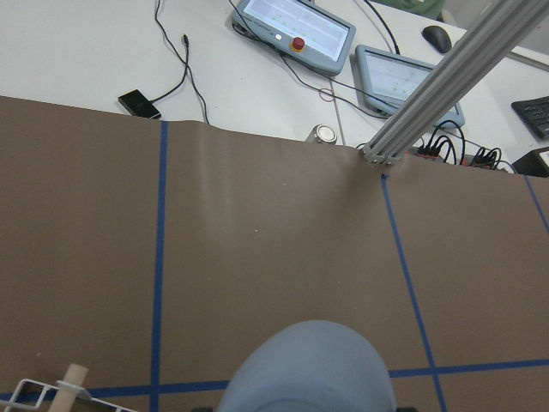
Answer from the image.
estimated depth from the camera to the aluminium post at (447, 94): 60 centimeters
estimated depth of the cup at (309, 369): 16 centimeters
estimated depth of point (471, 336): 65 centimeters
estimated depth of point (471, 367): 62 centimeters
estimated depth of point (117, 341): 47 centimeters
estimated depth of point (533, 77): 137 centimeters
